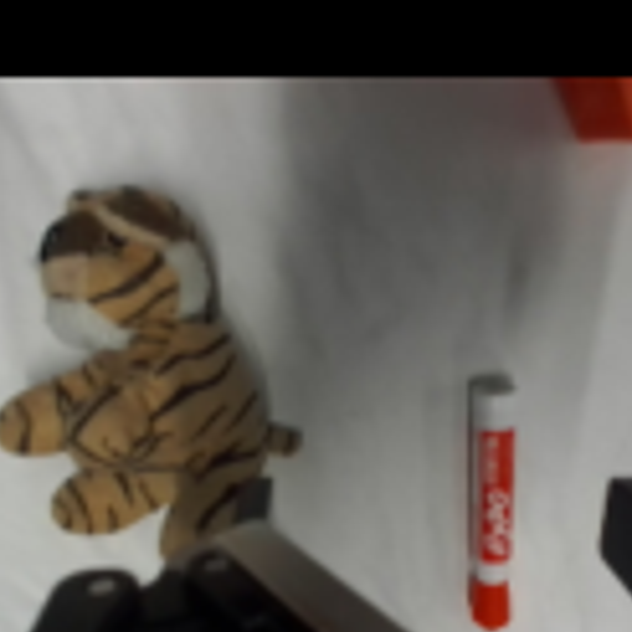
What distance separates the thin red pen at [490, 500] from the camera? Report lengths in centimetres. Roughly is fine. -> 26
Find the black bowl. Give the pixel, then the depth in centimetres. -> No black bowl visible
